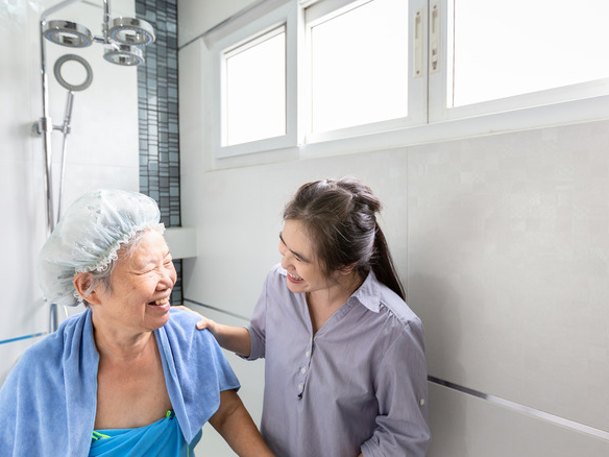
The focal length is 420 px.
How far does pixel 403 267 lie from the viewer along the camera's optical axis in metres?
1.23

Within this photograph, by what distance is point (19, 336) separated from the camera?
1663 mm

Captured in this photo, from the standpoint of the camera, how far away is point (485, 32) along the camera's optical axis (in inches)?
45.5

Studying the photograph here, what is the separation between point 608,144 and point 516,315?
41cm

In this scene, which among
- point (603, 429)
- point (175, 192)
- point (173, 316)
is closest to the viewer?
point (603, 429)

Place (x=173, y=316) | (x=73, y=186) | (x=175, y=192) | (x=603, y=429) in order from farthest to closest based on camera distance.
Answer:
(x=175, y=192) → (x=73, y=186) → (x=173, y=316) → (x=603, y=429)

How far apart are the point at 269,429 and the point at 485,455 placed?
549 millimetres

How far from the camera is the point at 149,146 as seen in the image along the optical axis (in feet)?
6.84

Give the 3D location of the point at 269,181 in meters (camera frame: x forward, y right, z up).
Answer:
(1.67, -0.14, 0.19)

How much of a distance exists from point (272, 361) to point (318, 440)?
23 centimetres

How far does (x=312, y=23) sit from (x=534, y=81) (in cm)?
84

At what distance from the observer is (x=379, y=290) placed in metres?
1.02

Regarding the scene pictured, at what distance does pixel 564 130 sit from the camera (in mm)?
924

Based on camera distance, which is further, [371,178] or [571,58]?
[371,178]

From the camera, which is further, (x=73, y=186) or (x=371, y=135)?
(x=73, y=186)

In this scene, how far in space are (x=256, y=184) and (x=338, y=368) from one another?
0.95 m

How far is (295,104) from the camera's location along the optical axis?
5.18ft

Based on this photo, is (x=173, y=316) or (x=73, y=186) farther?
(x=73, y=186)

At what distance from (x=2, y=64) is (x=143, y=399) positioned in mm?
1447

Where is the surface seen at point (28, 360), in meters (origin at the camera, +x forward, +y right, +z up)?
(0.93, -0.63, -0.30)

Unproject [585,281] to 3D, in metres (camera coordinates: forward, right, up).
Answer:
(0.90, 0.58, -0.11)

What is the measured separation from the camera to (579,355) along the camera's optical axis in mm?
917

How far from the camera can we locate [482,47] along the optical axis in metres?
1.16
